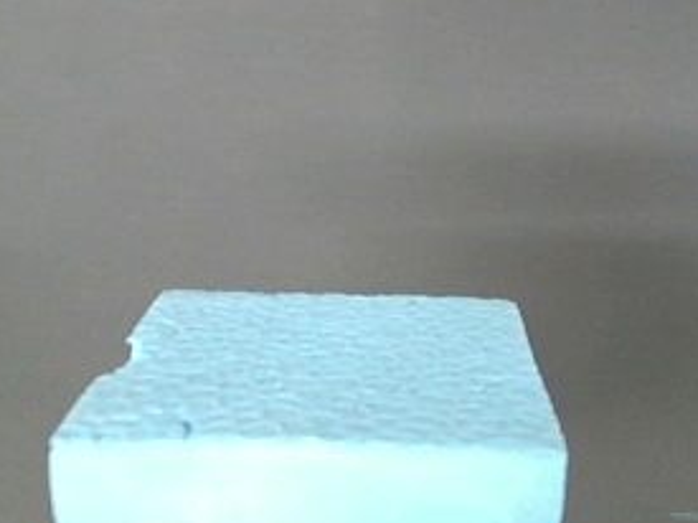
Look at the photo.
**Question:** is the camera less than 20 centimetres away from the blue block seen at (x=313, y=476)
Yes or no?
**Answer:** yes

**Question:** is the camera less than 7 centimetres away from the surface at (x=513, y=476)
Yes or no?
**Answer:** no

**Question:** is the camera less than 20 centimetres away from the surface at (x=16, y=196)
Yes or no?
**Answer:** no

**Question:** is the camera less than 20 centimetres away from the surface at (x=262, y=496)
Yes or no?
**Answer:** yes

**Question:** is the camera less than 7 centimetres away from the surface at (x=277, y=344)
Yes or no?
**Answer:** no

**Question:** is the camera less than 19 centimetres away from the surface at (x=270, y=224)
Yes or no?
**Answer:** no

